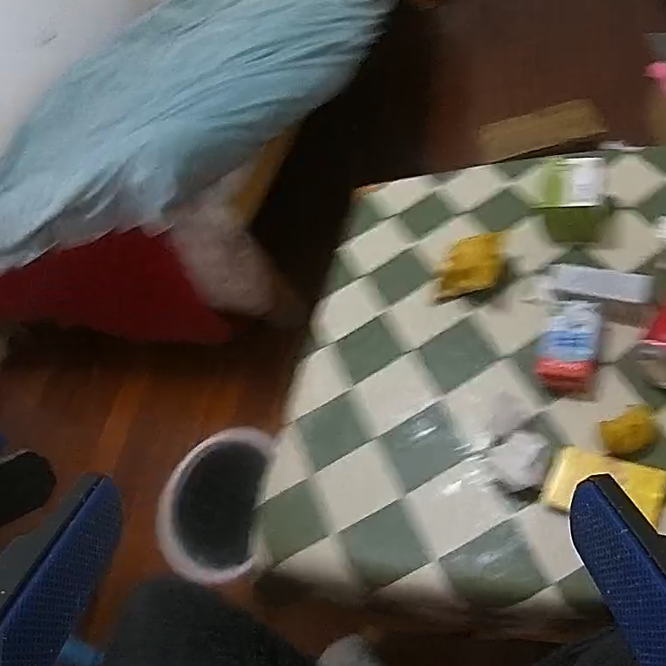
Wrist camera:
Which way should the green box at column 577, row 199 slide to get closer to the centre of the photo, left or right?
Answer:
left
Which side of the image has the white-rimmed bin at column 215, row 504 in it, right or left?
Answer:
left
